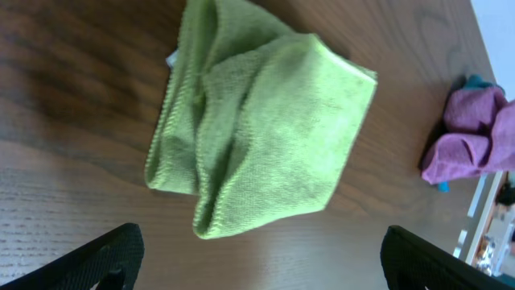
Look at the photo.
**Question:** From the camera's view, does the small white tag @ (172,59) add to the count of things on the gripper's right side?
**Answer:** no

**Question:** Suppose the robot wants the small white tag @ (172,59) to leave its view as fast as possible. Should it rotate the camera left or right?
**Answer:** right

